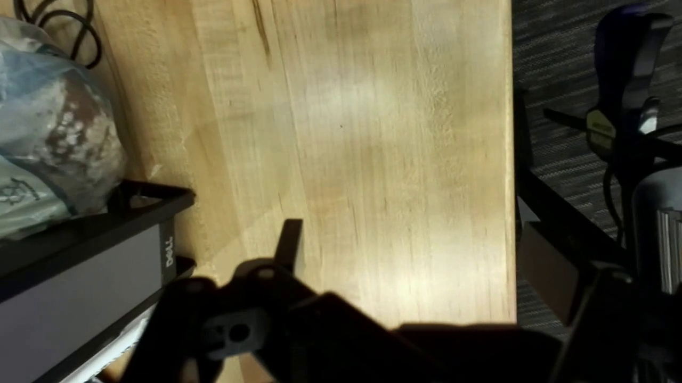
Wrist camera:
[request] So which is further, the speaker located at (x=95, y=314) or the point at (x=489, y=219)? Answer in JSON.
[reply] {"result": "point at (x=489, y=219)"}
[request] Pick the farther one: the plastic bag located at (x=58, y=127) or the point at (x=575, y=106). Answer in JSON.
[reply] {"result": "point at (x=575, y=106)"}
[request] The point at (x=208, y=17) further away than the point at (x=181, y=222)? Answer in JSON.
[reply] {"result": false}
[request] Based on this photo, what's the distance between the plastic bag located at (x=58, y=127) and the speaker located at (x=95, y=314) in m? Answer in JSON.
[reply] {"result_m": 0.101}
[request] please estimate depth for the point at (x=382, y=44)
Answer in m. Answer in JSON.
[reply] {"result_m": 0.232}
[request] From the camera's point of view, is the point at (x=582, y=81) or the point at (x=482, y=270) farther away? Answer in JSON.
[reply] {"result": "point at (x=582, y=81)"}
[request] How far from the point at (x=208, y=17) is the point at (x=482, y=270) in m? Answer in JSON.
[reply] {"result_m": 0.240}
